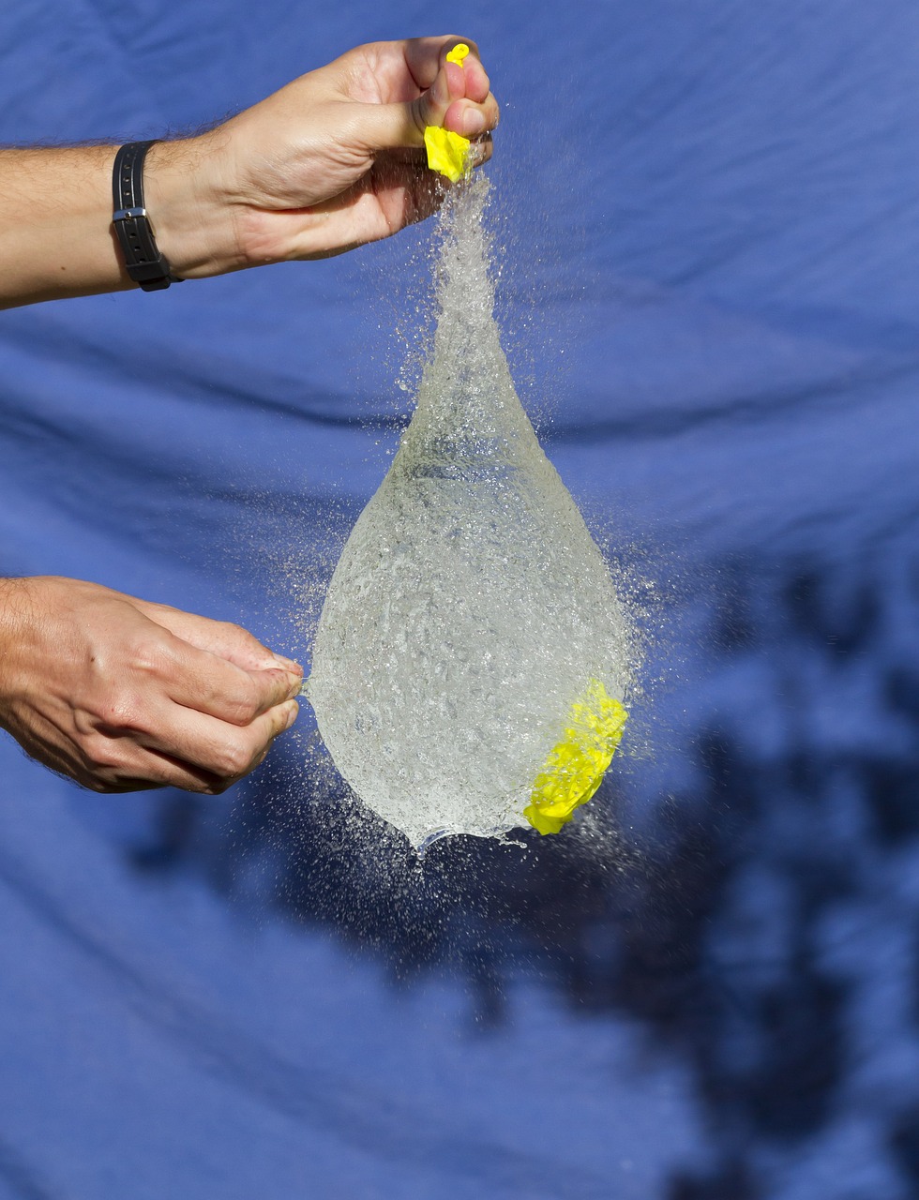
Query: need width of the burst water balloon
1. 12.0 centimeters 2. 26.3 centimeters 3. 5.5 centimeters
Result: 1
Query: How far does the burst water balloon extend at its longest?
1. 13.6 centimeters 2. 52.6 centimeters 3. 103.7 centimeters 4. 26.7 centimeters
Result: 4
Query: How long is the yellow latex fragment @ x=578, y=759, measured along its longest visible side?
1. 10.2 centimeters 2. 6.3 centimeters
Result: 2
